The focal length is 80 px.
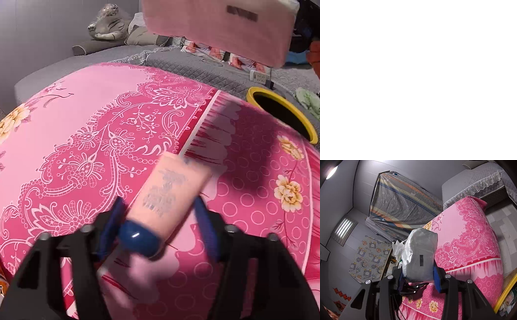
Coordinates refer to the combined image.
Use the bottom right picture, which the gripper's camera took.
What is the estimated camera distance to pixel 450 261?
0.28 metres

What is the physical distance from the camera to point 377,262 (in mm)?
2176

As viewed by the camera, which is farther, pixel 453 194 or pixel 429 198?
pixel 429 198

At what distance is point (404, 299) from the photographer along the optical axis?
0.38 meters

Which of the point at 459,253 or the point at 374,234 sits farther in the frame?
the point at 374,234

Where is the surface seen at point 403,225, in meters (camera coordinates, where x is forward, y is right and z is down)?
(1.887, -0.379, -0.476)

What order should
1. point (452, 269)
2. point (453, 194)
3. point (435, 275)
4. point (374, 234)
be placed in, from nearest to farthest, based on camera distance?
point (435, 275)
point (452, 269)
point (453, 194)
point (374, 234)

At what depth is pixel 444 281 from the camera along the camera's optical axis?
0.08m

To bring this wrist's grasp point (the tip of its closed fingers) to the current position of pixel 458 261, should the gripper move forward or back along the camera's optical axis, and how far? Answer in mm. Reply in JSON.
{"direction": "forward", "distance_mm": 111}

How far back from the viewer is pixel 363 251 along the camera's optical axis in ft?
6.62

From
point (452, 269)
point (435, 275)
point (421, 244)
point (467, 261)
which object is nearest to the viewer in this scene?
point (435, 275)

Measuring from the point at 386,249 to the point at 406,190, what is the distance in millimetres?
2055

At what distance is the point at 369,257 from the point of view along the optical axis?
2090 mm

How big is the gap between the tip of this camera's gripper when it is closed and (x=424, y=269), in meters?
0.03

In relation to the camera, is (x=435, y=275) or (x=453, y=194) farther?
(x=453, y=194)

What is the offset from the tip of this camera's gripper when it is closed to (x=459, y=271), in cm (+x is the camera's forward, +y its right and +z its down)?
(8.8, 14.0, 5.6)

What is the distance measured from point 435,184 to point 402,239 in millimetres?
1933

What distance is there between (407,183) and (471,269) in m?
1.50

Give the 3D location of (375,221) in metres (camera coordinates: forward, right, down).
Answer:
(1.993, -1.332, -0.676)

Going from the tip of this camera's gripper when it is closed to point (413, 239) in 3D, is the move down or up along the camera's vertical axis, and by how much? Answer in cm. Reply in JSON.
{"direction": "up", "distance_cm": 4.3}

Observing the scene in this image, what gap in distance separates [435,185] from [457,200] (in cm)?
106.6

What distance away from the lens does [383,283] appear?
2.58 inches

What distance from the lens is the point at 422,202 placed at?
1.27m

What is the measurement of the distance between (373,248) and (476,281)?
272.4cm

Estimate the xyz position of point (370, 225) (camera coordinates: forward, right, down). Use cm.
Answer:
(224.2, -172.8, -65.9)

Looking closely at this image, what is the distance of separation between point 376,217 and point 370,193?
92.8cm

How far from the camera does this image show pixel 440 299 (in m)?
0.22
